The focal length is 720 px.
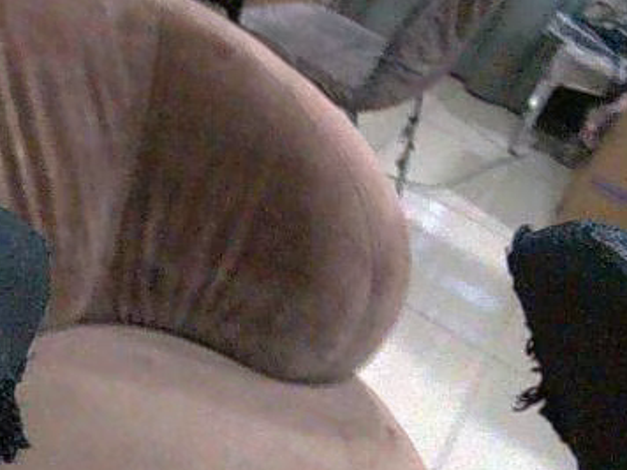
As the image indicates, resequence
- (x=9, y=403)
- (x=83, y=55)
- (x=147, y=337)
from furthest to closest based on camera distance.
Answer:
(x=147, y=337) → (x=83, y=55) → (x=9, y=403)

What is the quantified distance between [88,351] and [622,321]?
686mm

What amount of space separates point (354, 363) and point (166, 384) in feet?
0.678

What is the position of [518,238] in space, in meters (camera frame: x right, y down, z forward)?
(0.028, 0.000, 0.107)

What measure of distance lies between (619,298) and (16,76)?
0.616m

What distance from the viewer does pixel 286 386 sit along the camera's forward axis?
0.771 m

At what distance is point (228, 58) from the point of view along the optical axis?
0.703 m

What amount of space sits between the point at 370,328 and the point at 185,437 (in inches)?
8.70

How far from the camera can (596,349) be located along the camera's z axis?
9.1 cm

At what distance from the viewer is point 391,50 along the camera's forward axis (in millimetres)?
1398

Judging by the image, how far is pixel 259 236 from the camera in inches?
28.05

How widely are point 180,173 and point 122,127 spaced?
0.238 ft

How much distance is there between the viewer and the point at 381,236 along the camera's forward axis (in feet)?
2.384

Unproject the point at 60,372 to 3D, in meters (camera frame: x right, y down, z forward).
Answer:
(-0.241, 0.131, 0.670)

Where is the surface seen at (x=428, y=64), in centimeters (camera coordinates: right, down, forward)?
(22.7, -34.4, 146.5)

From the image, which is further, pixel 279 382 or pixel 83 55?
pixel 279 382

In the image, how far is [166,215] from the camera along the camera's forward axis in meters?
0.709

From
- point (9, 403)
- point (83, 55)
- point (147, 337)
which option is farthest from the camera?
point (147, 337)

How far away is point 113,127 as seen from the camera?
67.0cm

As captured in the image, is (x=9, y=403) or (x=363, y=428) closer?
(x=9, y=403)

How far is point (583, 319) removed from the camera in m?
0.093

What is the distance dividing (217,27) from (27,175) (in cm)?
24.7
